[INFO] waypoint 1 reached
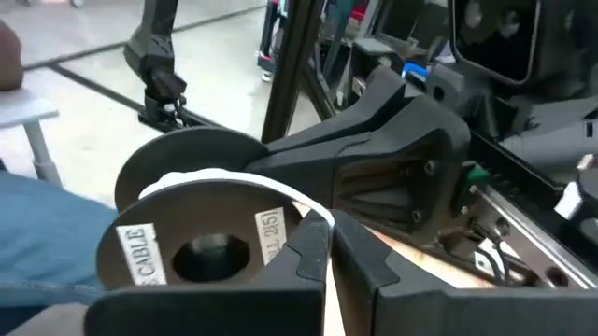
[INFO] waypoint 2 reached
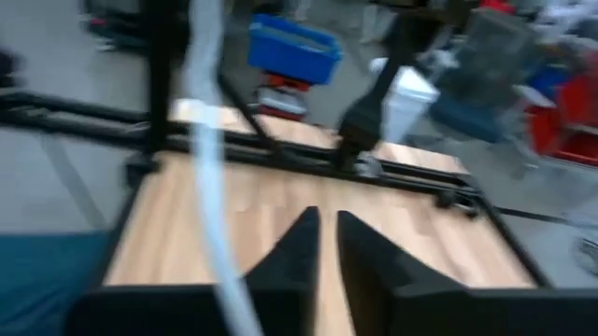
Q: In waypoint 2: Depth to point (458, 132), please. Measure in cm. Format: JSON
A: {"estimate_cm": 200}
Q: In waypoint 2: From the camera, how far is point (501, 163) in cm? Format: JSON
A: {"estimate_cm": 280}
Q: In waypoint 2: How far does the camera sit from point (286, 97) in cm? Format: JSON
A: {"estimate_cm": 216}
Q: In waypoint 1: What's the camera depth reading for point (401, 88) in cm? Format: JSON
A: {"estimate_cm": 12}
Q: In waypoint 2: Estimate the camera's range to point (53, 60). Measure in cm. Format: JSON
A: {"estimate_cm": 183}
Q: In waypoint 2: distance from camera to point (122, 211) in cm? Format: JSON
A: {"estimate_cm": 42}
